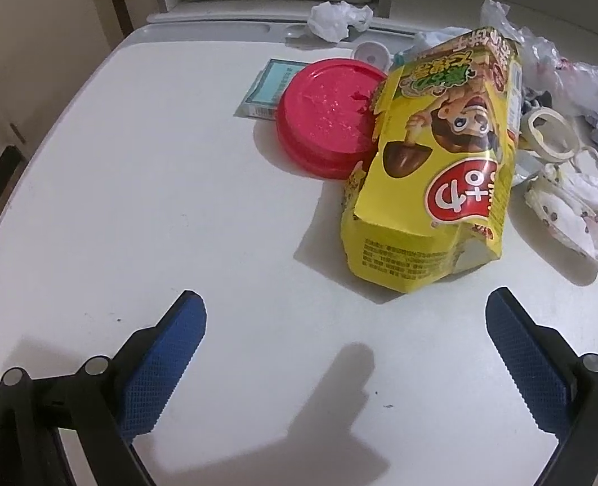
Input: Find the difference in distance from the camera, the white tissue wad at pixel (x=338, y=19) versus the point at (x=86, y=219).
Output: Approx. 51 mm
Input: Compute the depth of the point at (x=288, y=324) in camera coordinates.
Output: Approx. 164 mm
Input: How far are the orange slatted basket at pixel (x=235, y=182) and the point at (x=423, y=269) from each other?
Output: Orange slatted basket not visible
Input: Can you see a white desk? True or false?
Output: True
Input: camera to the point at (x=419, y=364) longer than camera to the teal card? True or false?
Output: False
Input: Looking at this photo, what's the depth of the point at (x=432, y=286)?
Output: Approx. 168 mm
